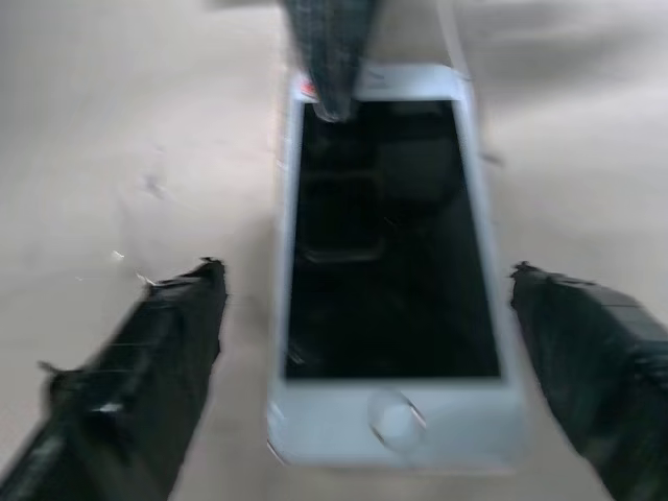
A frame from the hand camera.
### What's the additional depth of the spot at (477, 220) compared with the spot at (180, 413) (cm)?
3.8 centimetres more distance.

### In this picture, how far from the camera is the spot at (210, 170) (cm)?
Roughly 13.2 centimetres.

### The spot at (446, 467) and the spot at (122, 183): which of them is farther from the lens?
The spot at (122, 183) lies farther out.

### From where the camera stands, is the spot at (181, 73) or the spot at (456, 144) closer?
The spot at (456, 144), it seems.

### Next, the distance between the spot at (122, 183) and the spot at (180, 413). Give it in cm.
8.9 centimetres

### If I drew a straight line from the spot at (456, 144) to the spot at (446, 467), how long would it be (cm)?
Approximately 8.2 centimetres.

### Q: distance between the spot at (210, 170) and the spot at (477, 220) (cm)?
approx 8.3 centimetres

